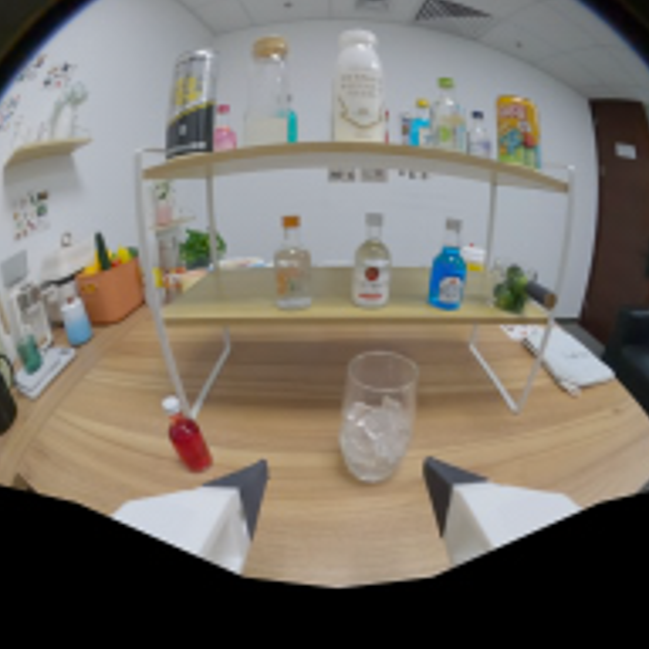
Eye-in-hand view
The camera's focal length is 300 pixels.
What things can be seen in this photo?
There is a wooden table, a two-tier shelf with bottles and cans, a glass, a small bottle of red liquid, an orange container, some green plants and a dark door.

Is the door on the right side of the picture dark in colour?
Yes, the door on the right is dark brown.

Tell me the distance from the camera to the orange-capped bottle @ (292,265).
approximately 288 millimeters

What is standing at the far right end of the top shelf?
It is an orange and yellow drink can.

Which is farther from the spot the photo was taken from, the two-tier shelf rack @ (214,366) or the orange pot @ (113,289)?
the orange pot

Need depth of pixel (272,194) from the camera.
approximately 1907 millimeters

